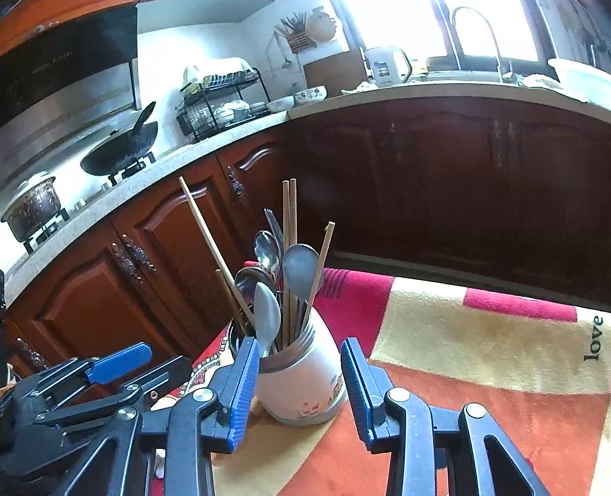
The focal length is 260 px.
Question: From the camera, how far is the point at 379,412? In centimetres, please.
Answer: Approximately 6.9 centimetres.

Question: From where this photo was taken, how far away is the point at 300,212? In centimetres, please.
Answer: The camera is 116.1 centimetres from the point at 300,212.

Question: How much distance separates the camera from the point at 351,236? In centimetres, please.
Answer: The depth is 121.1 centimetres.

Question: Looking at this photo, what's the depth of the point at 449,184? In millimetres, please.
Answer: It's 797 millimetres away.

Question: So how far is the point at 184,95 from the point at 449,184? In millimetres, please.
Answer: They're about 1287 millimetres apart.

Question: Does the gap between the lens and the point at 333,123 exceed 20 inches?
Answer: Yes

